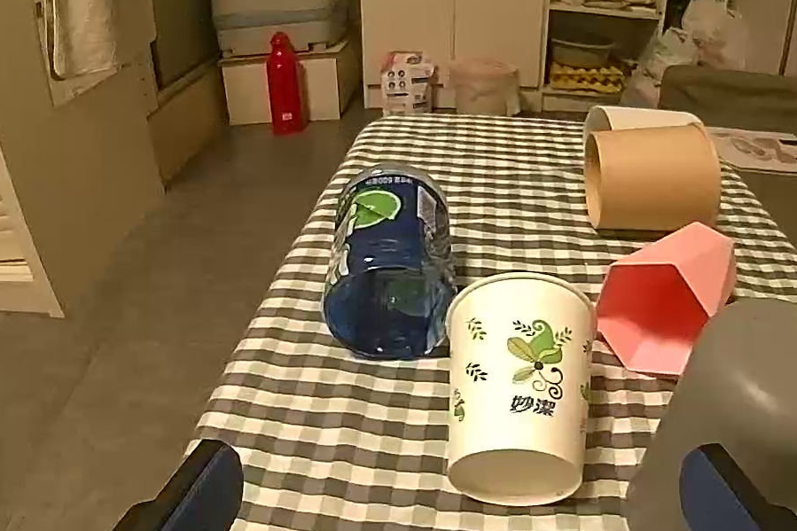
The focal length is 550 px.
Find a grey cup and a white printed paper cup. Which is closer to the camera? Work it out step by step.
Grey cup: at (772, 384), depth ~ 14.3 cm
White printed paper cup: at (521, 331), depth ~ 21.6 cm
Depths: 14.3 < 21.6
Closer: grey cup
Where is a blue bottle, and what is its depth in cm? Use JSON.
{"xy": [388, 296], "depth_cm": 26.4}
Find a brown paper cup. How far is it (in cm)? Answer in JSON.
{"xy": [649, 175], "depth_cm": 35.3}
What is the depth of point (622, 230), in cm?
40.3
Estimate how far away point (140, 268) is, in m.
1.223
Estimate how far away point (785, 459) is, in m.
0.136
